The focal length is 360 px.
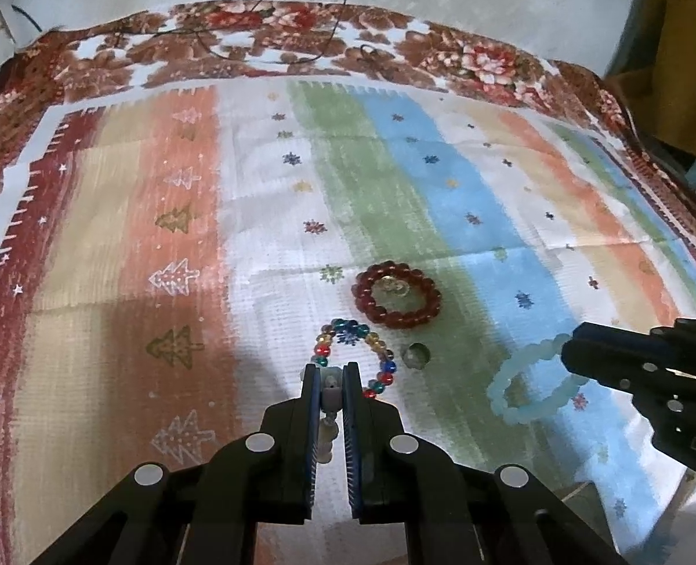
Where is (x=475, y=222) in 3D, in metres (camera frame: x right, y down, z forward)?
(0.149, -0.069, 0.392)

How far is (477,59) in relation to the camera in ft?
2.547

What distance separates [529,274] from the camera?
35.8cm

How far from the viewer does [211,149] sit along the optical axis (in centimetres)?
38.4

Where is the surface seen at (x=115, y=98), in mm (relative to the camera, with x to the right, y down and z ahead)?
(-379, -309, 439)

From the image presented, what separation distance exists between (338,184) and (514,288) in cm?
21.9

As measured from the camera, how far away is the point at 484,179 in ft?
1.494

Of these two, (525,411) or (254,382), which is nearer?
(254,382)

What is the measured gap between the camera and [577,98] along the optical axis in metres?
0.883

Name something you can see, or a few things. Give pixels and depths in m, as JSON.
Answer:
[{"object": "striped cloth", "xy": [121, 254], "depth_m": 0.271}]

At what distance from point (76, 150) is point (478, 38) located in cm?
102.8

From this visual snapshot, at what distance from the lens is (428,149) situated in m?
0.475

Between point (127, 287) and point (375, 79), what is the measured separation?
0.586m

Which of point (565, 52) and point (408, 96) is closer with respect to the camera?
point (408, 96)

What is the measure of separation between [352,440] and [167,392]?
0.599 ft

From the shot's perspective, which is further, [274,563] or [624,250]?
[624,250]

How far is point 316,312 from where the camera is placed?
278 mm

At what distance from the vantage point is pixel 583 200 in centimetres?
51.0
